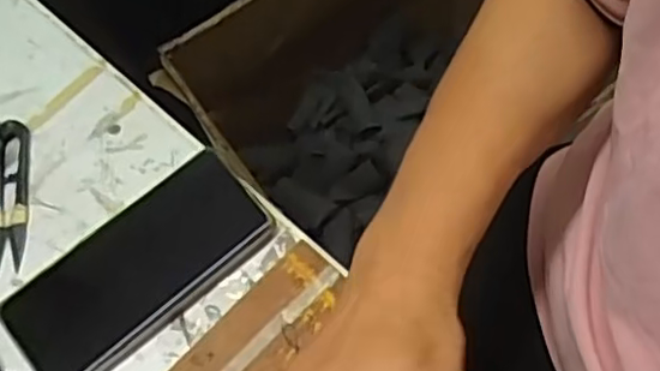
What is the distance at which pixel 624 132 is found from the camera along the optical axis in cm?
33.3

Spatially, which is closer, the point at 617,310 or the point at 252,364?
the point at 617,310

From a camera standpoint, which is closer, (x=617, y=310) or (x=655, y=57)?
(x=655, y=57)

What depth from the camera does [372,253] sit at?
30.5 centimetres

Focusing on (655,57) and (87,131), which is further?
(87,131)

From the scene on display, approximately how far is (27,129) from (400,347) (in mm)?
369

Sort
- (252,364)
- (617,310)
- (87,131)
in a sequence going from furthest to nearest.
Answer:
(87,131) > (252,364) > (617,310)

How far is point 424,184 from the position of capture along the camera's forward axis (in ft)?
1.029

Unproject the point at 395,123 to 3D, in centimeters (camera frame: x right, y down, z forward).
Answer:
(9.1, -8.4, 101.6)

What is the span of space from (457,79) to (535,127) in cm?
4.3

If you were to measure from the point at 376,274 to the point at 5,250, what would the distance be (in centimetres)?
30.8

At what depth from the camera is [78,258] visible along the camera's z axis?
0.498m

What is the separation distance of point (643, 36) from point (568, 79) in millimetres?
44

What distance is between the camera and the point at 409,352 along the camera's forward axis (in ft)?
0.860

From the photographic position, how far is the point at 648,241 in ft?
1.084

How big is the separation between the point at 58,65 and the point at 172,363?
0.742 feet

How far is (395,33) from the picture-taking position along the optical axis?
1.104 meters

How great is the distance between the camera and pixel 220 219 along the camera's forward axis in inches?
19.54

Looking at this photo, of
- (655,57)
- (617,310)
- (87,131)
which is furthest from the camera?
(87,131)

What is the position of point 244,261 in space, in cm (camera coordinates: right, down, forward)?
(-5.1, 4.7, 49.0)

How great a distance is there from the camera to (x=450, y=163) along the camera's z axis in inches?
12.46

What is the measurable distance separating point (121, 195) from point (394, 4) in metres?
0.634

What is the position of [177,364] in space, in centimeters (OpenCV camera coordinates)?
(-8.7, 10.4, 46.5)
